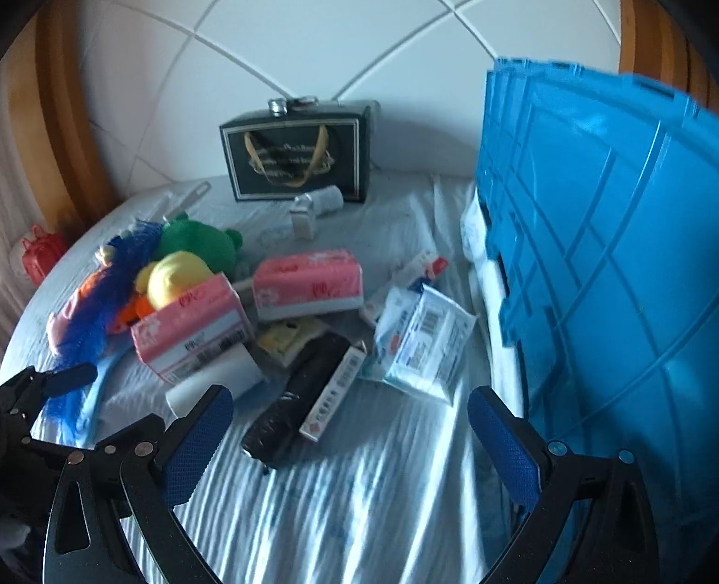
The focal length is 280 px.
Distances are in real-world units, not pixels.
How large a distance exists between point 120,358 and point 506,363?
0.475 meters

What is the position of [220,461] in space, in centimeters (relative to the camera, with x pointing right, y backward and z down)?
(-13.2, -21.3, 16.1)

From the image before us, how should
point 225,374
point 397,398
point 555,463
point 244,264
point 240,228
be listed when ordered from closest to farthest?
point 555,463 < point 225,374 < point 397,398 < point 244,264 < point 240,228

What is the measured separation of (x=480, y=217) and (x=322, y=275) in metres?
0.226

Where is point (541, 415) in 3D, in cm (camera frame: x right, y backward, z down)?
(11.3, -13.8, 7.4)

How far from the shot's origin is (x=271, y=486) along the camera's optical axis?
0.663 ft

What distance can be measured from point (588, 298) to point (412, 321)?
19.0 centimetres

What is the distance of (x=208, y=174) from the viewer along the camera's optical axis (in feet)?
2.207

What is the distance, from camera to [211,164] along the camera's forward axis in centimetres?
65.0

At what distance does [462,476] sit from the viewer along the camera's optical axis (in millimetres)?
196

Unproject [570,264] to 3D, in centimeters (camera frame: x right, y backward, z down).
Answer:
(11.5, -12.3, -1.6)

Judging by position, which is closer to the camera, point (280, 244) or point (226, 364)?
point (226, 364)

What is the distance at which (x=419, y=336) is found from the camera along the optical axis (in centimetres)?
27.1

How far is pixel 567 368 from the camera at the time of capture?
4.60 inches

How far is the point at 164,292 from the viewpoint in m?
0.240

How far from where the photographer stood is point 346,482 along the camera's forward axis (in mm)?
208

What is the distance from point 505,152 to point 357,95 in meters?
0.438

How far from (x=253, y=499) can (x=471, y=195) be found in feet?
2.026

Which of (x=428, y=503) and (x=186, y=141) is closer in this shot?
(x=428, y=503)

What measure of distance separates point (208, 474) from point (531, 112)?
427 millimetres

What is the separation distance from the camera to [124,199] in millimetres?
699

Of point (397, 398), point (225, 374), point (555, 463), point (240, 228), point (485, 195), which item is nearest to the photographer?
point (555, 463)

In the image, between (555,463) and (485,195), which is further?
(485,195)
